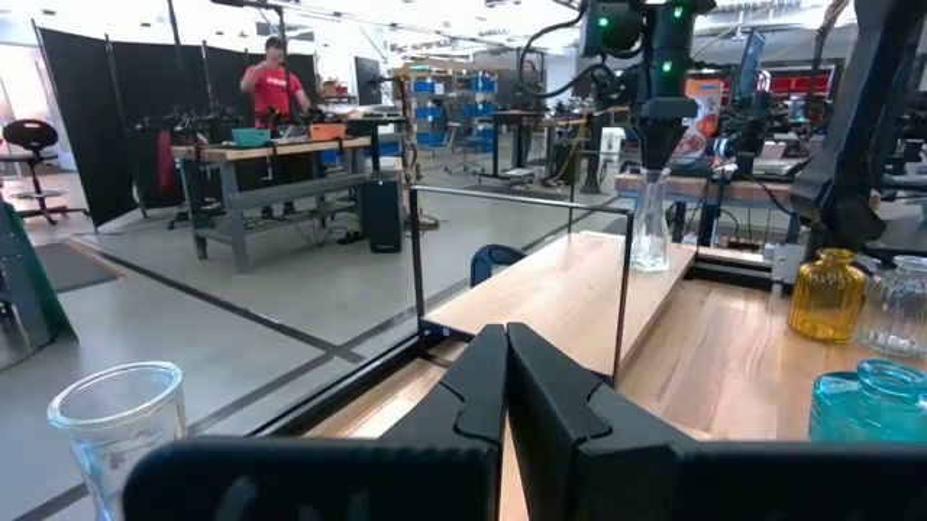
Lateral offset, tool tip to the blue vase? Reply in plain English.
The sideways correction needed to align the end effector with the blue vase is 0.237 m to the right.

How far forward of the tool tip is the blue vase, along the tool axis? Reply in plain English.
The axial distance from the jaws to the blue vase is 0.143 m.

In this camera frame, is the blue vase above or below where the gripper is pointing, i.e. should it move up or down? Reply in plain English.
To point straight at the blue vase, the robot's hand shifts in its camera picture down.

